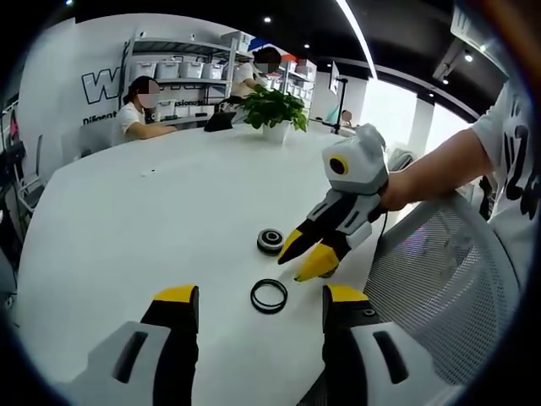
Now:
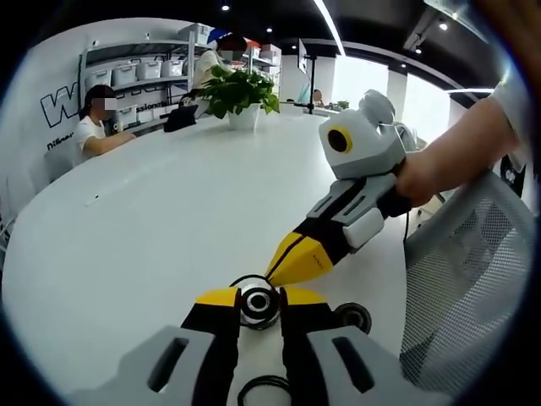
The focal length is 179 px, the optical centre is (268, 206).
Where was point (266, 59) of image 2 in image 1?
[301, 74]
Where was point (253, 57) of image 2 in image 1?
[289, 71]
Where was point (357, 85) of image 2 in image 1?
[386, 109]
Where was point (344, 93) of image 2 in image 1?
[372, 116]
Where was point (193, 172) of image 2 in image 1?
[233, 168]
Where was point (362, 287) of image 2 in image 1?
hidden
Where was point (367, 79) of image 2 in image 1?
[395, 105]
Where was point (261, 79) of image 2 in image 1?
[294, 101]
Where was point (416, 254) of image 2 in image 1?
[386, 248]
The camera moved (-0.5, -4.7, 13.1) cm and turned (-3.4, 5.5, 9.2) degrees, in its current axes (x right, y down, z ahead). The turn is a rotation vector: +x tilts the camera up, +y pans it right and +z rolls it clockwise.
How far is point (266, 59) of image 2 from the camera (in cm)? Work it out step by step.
In image 1: (301, 74)
Lens distortion: too large to triangulate
Depth by eye ~ 280.6 cm
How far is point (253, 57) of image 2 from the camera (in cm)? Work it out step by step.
In image 1: (289, 71)
Lens distortion: too large to triangulate
Depth by eye ~ 248.2 cm
